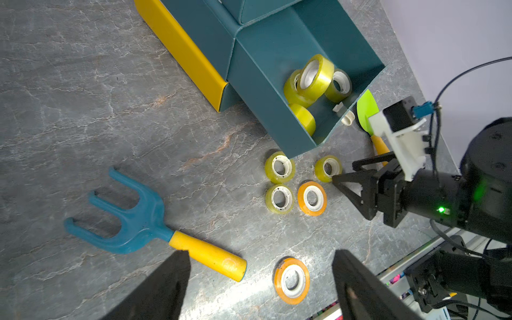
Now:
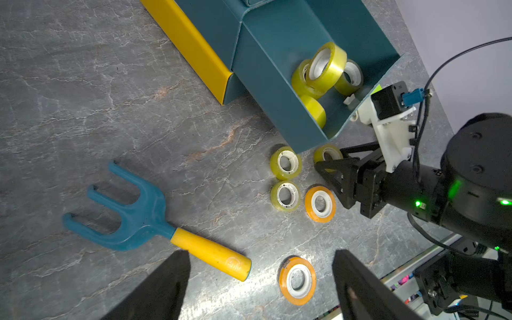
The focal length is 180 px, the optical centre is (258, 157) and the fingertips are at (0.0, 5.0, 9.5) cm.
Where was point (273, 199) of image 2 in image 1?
[268, 202]
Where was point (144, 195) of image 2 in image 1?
[143, 200]
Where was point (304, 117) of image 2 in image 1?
[294, 124]
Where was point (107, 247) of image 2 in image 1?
[107, 250]
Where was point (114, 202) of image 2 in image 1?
[114, 206]
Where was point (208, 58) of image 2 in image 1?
[205, 68]
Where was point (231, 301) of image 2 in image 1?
[227, 301]
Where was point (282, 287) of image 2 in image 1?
[277, 287]
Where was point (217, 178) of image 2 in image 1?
[214, 183]
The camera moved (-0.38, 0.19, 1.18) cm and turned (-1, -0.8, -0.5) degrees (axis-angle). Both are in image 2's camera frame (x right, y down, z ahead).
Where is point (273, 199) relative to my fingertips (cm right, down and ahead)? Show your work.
In image 1: (268, 202)
Lens distortion: small
Corrected for the turn = (268, 202) rotated by (1, 0.8, 0.5) degrees = (270, 199)
Shift in x = 270 - 273 = -3 px, too small to triangulate
Depth ~ 26.6 cm
Right of the camera ~ 2.4 cm
Down from the camera ~ 5.8 cm
From the fingertips = (right, down, depth) - fingertips = (2.4, 5.8, 26.6) - (0.0, 5.0, 9.5) = (2.4, 0.8, 17.1) cm
Would the fingertips close on that exact spot? no
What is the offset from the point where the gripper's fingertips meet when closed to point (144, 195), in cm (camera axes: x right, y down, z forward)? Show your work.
In image 1: (143, 200)
Lens distortion: small
Corrected for the turn = (143, 200) rotated by (1, 0.8, 0.5) degrees = (147, 195)
Shift in x = 147 - 144 = 3 px, too small to triangulate
Depth ~ 20.7 cm
Right of the camera ~ -13.1 cm
Down from the camera ~ 4.1 cm
From the fingertips = (right, down, depth) - fingertips = (-13.1, 4.1, 20.7) - (0.0, 5.0, 9.5) = (-13.1, -0.9, 11.2) cm
Would the fingertips close on that exact spot? no
